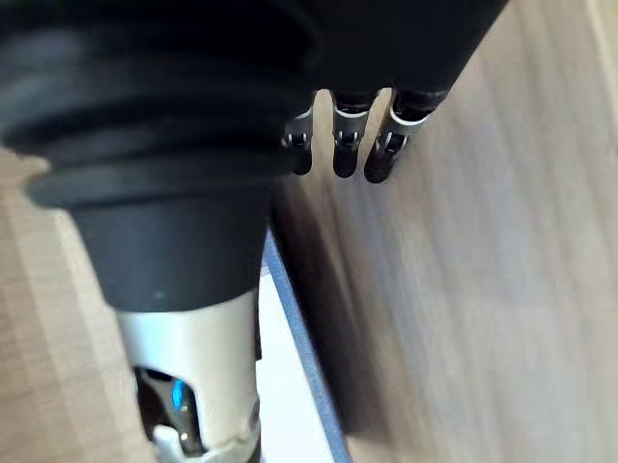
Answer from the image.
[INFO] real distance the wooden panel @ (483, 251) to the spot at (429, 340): 2.9 in.
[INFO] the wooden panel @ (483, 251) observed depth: 5.1 in.
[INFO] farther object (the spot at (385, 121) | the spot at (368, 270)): The spot at (368, 270).
